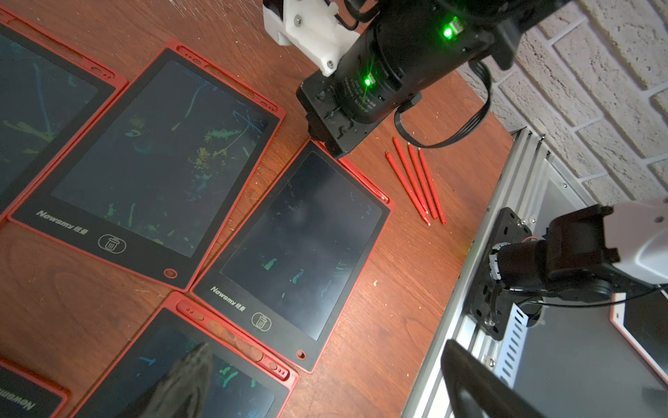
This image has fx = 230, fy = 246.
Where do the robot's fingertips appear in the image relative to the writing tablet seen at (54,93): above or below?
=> Below
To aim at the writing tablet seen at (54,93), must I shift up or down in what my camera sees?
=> Up
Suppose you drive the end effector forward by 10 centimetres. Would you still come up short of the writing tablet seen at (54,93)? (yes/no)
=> Yes
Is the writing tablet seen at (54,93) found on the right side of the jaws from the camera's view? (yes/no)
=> No
